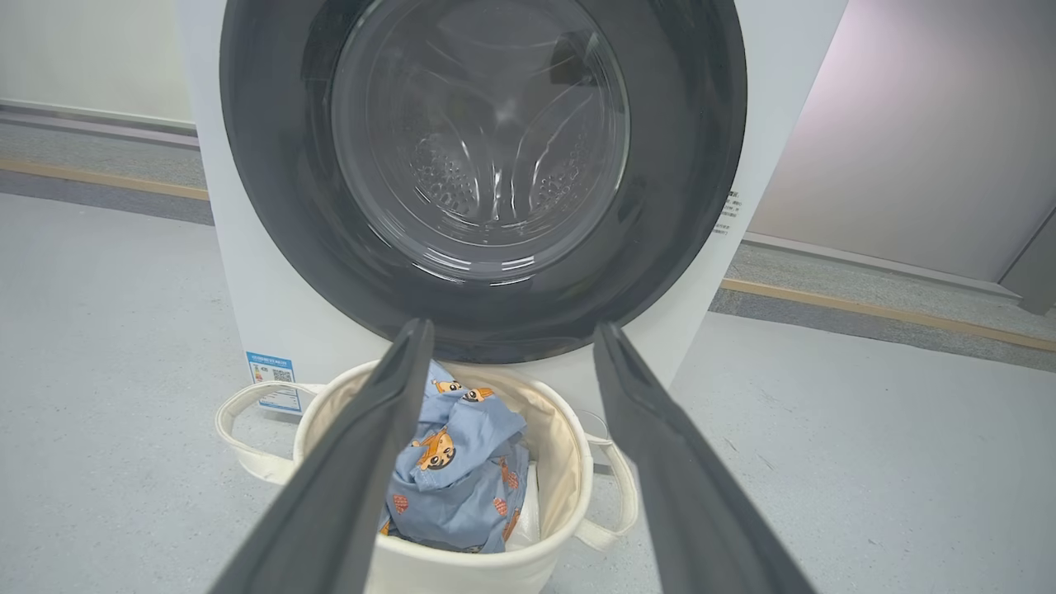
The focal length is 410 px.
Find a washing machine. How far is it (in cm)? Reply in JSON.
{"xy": [489, 162], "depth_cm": 45.9}
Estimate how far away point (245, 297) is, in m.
0.540
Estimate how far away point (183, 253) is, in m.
1.126
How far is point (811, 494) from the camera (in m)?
0.719
